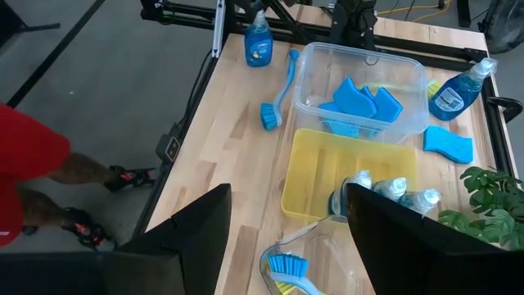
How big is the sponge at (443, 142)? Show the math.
True size ≈ 11.1 cm
Opposite edges: (424, 136), (472, 153)
Size in pixels = √((472 − 424)² + (153 − 136)²) = 51 px
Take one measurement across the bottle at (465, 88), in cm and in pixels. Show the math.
True size ≈ 6.4 cm
Opposite edges: (455, 77), (474, 99)
Size in pixels = √((474 − 455)² + (99 − 77)²) = 29 px
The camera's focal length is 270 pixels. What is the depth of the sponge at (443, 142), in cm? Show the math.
Depth = focal length × true size / size in pixels = 270 × 11.1 / 51 = 58.8 cm
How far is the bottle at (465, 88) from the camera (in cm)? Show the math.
Depth = focal length × true size / size in pixels = 270 × 6.4 / 29 = 59.6 cm
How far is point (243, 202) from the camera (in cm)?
55.8
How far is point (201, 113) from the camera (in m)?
0.664
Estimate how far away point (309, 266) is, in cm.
50.1
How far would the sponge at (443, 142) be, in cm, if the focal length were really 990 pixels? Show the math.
Depth = focal length × true size / size in pixels = 990 × 11.1 / 51 = 215.5 cm
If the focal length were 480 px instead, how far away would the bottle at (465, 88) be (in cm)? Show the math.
Depth = focal length × true size / size in pixels = 480 × 6.4 / 29 = 105.9 cm
